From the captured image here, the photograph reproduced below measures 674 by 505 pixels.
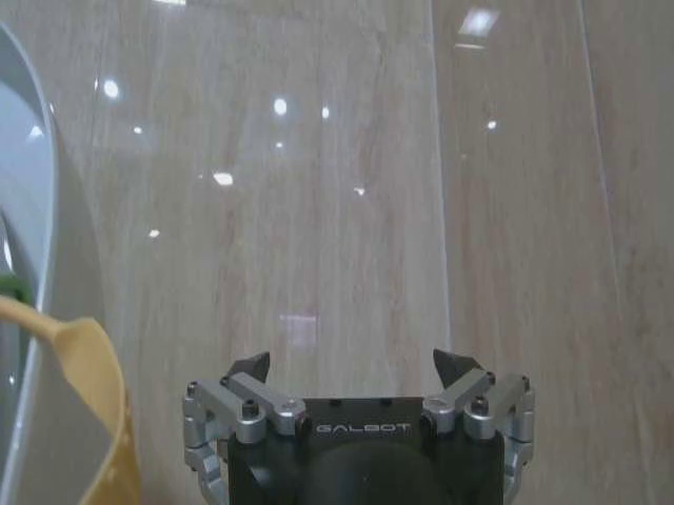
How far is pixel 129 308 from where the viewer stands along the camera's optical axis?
1.496 feet

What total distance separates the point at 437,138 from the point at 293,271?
0.969 feet

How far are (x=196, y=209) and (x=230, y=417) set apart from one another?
16.36 inches

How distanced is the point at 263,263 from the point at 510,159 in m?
0.398

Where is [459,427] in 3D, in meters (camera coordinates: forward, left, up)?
(0.126, -0.042, -0.046)

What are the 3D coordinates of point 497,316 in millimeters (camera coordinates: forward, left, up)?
(536, -240, -65)

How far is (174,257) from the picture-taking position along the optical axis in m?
0.477

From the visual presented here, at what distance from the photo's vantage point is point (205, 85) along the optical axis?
52.8 centimetres

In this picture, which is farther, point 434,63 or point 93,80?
point 434,63

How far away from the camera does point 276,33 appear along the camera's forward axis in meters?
0.564

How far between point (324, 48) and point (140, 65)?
28.7 cm

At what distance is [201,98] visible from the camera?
52.4cm

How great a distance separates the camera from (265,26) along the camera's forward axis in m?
0.564

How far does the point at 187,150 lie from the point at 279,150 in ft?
0.443

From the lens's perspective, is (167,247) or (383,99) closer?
(167,247)

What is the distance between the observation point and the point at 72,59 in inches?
19.54

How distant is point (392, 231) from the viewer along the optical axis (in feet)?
1.737

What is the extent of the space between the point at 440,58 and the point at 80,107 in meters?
0.572

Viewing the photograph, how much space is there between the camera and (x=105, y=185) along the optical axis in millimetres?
477

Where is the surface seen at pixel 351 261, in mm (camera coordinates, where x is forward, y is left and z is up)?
(512, -11, -1)

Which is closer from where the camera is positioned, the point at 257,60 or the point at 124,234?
the point at 124,234
